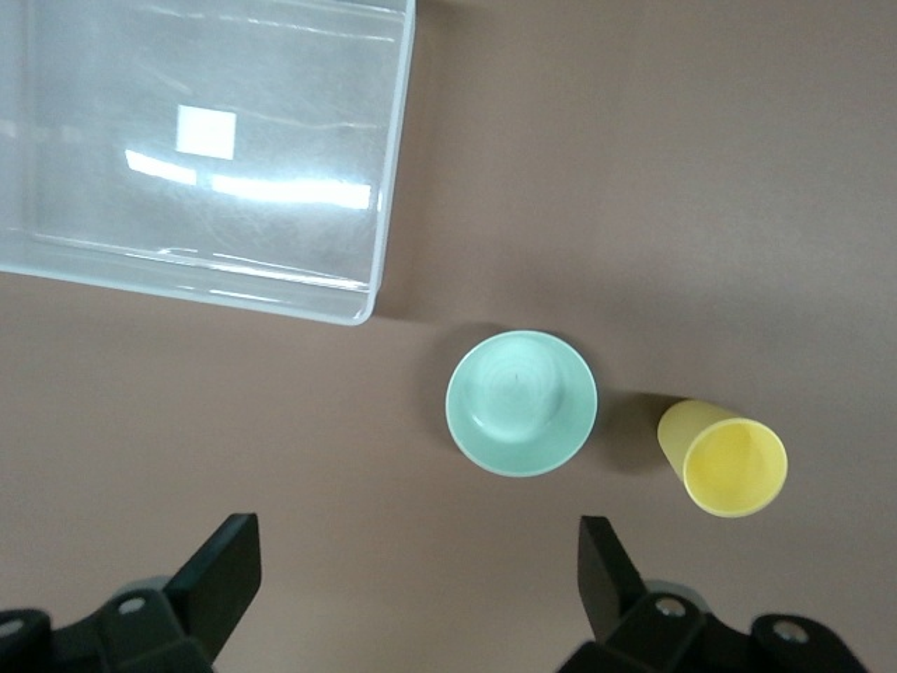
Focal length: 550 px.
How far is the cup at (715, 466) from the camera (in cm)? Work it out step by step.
Real span ≈ 7.5 cm
Edges: (699, 507), (737, 413)
Span in the image = sqrt((737 - 699)^2 + (507 - 413)^2) = 101 px
Depth = focal length * real span / span in the image = 550 * 7.5 / 101 = 40.8 cm
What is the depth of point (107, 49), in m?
0.414
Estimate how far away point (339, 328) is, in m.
0.452
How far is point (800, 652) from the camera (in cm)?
9.0
